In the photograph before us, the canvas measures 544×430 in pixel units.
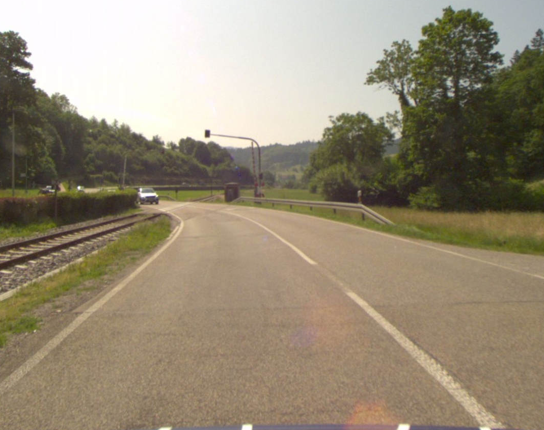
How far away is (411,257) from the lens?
10.2m

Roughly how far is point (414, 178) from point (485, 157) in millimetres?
8848

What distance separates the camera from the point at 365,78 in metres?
50.2

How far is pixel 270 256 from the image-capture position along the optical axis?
10.8m

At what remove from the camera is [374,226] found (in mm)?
16259

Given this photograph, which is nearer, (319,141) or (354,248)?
(354,248)

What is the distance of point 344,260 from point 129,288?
14.7 feet

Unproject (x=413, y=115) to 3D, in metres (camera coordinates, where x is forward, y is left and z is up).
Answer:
(42.87, -12.80, 9.16)

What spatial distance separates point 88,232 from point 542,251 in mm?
16381

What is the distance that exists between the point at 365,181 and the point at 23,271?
1775 inches

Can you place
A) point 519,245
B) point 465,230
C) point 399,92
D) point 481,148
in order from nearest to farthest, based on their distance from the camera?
point 519,245
point 465,230
point 481,148
point 399,92

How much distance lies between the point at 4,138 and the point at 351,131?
53826mm

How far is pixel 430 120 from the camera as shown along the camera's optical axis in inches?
1658

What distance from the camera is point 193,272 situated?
30.9 feet

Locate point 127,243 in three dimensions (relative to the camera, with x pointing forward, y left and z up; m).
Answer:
(13.71, 4.39, -0.86)

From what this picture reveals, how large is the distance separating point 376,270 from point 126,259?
625cm

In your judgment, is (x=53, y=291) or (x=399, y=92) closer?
(x=53, y=291)

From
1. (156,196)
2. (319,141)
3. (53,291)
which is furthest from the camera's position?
(319,141)

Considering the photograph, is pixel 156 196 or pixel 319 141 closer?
pixel 156 196

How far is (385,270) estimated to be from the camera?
871cm

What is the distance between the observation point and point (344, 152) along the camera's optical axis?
62.4m

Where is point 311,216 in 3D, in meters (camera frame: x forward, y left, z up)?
(21.78, -1.75, -0.03)

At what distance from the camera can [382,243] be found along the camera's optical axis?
1243 cm
